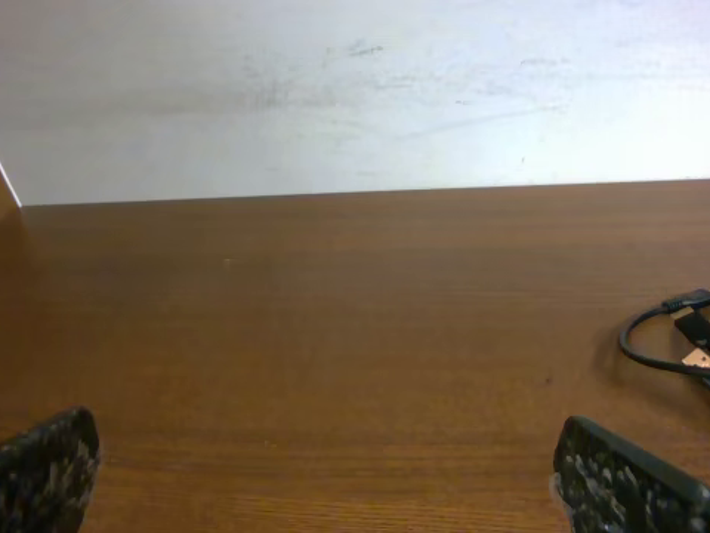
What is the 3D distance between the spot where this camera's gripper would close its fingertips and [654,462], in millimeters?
54

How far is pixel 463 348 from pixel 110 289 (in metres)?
0.351

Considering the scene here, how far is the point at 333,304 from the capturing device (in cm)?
42.8

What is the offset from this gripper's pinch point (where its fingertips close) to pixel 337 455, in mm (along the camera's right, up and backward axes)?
(-6, -81, -198)

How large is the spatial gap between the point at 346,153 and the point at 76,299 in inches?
13.91

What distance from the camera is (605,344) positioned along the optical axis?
361 millimetres

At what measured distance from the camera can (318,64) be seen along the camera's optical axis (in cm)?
55.9

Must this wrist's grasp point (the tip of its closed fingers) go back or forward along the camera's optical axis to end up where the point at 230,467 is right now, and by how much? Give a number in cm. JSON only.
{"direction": "forward", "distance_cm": 19.5}

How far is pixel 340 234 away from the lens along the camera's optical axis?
0.541 m

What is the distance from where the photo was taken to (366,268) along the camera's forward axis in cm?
47.5

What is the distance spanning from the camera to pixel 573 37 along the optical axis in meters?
0.523

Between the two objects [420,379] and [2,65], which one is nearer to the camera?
[420,379]

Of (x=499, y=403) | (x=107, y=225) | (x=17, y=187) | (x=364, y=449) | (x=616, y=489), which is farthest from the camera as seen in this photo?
(x=17, y=187)

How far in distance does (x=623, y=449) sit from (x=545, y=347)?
0.303m

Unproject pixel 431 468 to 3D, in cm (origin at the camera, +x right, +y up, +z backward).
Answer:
(4.4, -11.8, -28.1)

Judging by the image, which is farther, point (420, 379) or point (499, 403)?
point (420, 379)

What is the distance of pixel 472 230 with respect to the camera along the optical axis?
1.732ft

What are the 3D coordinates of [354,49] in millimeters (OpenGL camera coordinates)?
(-1, 247, -547)

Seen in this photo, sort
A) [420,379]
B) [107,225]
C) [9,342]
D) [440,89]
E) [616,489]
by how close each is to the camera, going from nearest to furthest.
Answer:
[616,489], [420,379], [9,342], [440,89], [107,225]

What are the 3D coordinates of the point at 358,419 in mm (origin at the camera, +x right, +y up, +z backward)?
(2, -101, -316)

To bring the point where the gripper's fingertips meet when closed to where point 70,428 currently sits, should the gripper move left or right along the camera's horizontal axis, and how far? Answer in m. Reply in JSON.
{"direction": "left", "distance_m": 0.047}

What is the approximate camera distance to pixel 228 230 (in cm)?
57.1

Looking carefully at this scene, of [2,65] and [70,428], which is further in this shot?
[2,65]

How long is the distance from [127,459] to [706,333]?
406 millimetres

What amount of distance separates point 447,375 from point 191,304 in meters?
0.244

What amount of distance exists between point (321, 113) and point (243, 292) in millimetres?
259

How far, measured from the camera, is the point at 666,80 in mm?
539
